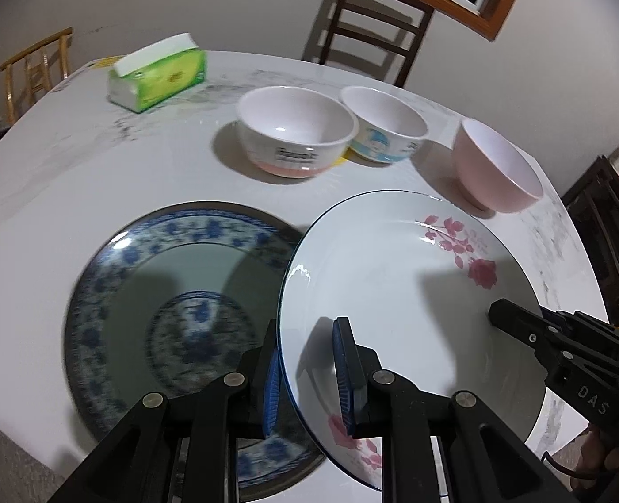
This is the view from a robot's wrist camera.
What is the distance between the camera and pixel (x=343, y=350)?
95 millimeters.
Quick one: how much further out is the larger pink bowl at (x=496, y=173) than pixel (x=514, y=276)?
94 millimeters.
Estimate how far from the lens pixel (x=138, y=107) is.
276 millimeters.
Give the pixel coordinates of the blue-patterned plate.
(x=153, y=310)
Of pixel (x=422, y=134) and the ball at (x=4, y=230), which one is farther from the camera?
Not found.
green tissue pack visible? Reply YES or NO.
YES.
